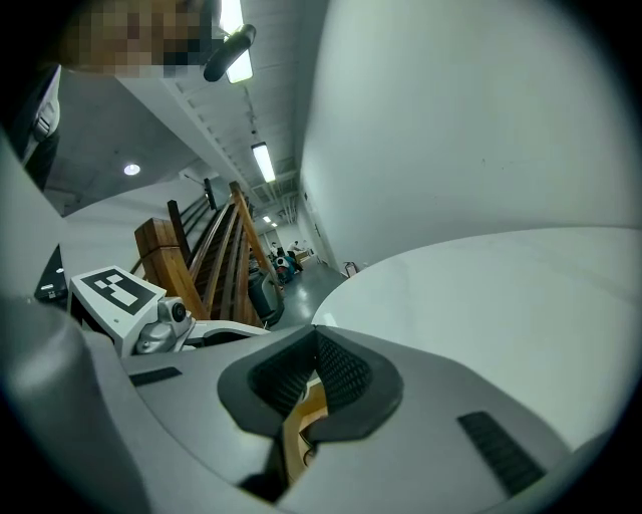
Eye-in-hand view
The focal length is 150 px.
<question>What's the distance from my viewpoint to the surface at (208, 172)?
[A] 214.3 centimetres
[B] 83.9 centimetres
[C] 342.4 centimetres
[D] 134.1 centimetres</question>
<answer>C</answer>
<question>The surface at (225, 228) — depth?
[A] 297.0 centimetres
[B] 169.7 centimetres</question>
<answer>B</answer>
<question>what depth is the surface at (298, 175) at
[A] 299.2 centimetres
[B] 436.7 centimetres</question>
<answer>A</answer>
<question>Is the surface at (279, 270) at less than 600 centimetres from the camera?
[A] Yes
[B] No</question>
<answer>A</answer>
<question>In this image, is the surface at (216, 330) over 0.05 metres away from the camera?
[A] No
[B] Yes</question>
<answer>B</answer>
